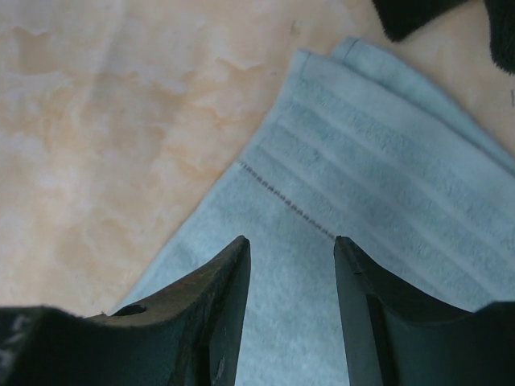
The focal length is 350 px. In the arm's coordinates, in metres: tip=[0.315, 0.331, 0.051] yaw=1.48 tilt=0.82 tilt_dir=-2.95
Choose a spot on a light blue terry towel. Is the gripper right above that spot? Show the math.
Light blue terry towel: pixel (370, 165)
Spot straight below the gripper: (311, 231)
Offset right in the picture ≈ 0.029 m
Offset up in the picture ≈ 0.034 m
Picture right, in the arm's axes = (cos(yaw), sin(yaw)) = (cos(1.48), sin(1.48)) = (0.091, 0.996)
Picture up, in the arm's axes = (-sin(yaw), cos(yaw)) = (-0.996, 0.091)
Move = offset right × picture right + offset up × picture up = 0.029 × (0.091, 0.996) + 0.034 × (-0.996, 0.091) = (-0.031, 0.032) m
New position = tip + move = (0.315, 0.331) + (-0.031, 0.032) = (0.284, 0.363) m
Distance to move = √((-0.031)² + 0.032²) = 0.045 m
Lined up (within 0.02 m)? 0.045 ≥ 0.02, so no
